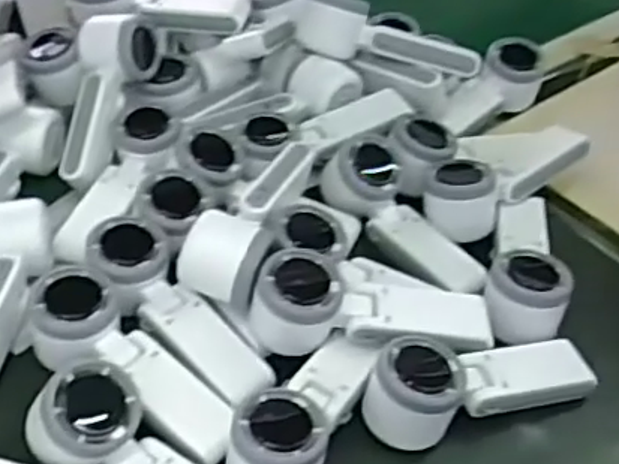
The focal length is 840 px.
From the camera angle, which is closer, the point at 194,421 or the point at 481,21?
the point at 194,421

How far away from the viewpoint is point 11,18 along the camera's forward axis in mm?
821

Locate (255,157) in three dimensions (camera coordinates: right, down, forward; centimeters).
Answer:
(-4.4, -6.1, 69.3)

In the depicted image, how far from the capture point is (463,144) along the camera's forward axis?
29.96 inches

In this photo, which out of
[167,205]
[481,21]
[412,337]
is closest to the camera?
[412,337]

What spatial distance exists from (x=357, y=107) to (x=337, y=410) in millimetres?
311

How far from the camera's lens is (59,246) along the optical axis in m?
0.64

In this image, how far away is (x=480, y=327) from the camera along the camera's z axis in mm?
587

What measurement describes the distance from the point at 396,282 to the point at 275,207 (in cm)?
10.6

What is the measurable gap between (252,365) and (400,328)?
10.4 centimetres

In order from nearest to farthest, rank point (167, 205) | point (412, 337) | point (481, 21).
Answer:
point (412, 337)
point (167, 205)
point (481, 21)

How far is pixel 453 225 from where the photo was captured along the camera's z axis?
68.9 centimetres

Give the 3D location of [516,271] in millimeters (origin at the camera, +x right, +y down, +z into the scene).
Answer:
(150, 29, 613)

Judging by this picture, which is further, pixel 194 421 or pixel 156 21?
pixel 156 21

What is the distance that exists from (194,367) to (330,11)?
369mm

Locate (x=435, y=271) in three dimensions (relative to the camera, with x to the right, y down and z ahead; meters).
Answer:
(0.097, 0.031, 0.653)

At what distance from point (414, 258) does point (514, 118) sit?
0.824ft

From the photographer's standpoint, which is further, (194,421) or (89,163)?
(89,163)

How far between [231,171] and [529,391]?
283mm

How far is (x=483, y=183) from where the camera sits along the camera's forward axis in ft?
2.24

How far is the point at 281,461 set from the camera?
1.597 ft

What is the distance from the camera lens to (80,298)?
0.56 m

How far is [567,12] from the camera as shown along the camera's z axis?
1268mm
